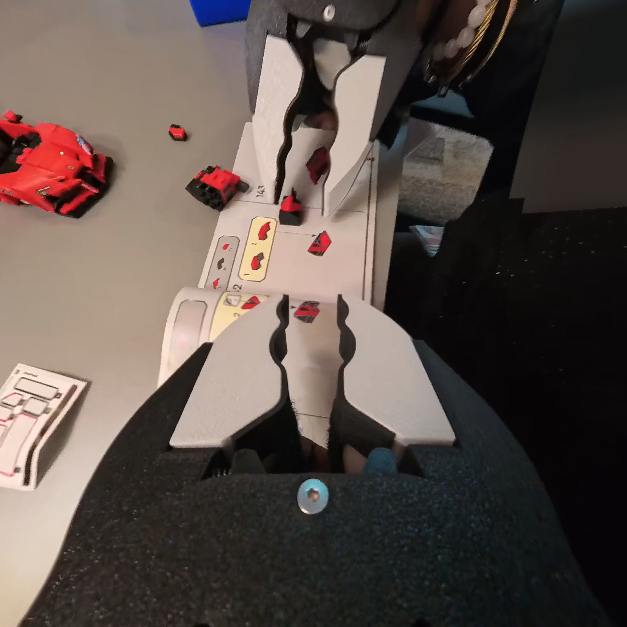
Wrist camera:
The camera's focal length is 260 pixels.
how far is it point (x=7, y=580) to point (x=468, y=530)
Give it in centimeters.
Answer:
23.7cm
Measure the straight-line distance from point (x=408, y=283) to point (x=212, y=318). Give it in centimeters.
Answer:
19.3cm
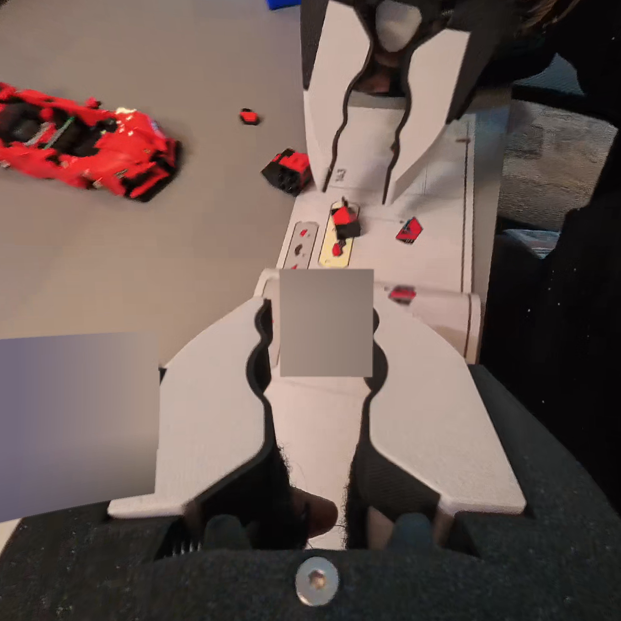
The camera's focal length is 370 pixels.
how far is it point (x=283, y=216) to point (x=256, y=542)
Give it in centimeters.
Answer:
20.4cm
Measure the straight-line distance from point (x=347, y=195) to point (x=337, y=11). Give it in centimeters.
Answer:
10.7cm
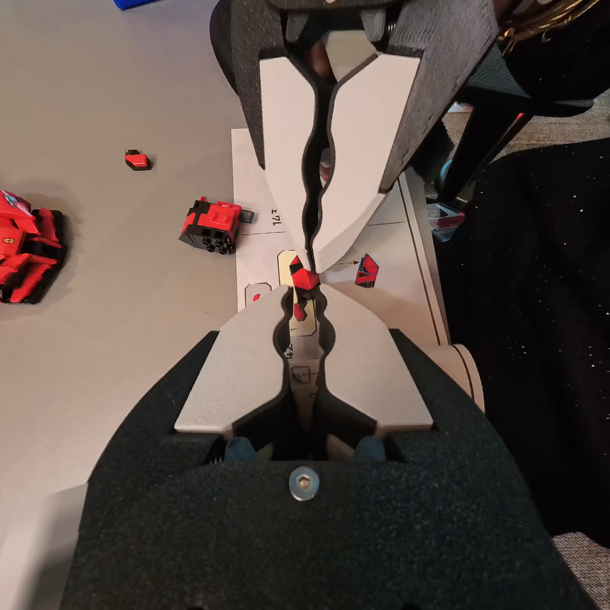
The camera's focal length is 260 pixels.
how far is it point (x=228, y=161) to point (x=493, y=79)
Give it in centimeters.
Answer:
28.1cm
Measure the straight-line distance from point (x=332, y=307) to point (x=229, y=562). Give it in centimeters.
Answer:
8.2cm
